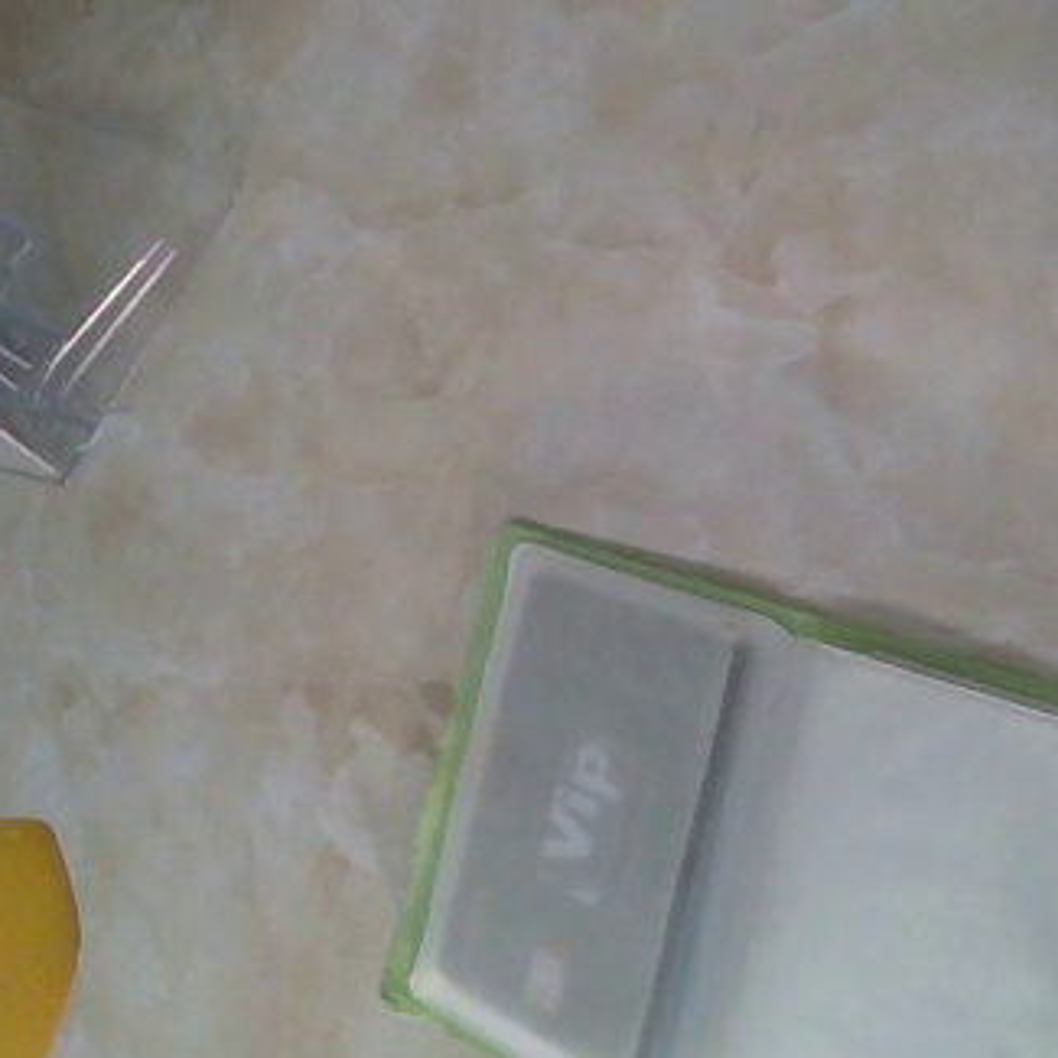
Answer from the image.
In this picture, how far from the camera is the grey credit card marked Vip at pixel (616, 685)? 24.9 centimetres
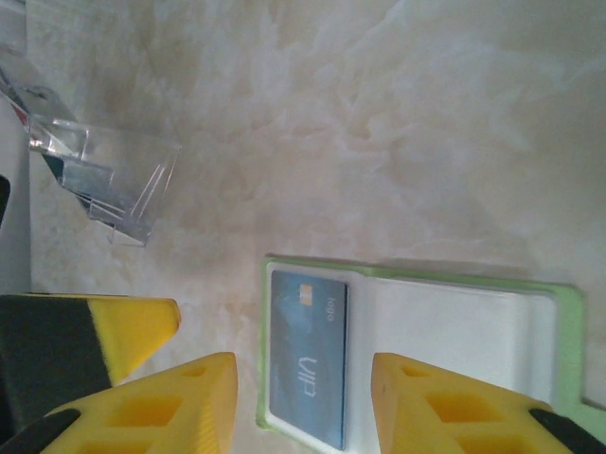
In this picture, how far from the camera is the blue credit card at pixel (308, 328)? 19.8 centimetres
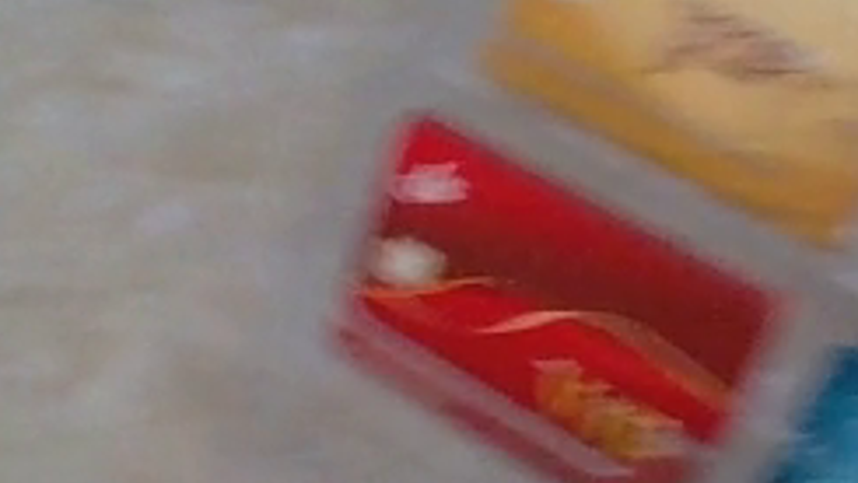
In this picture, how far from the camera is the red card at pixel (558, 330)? 26.8 centimetres
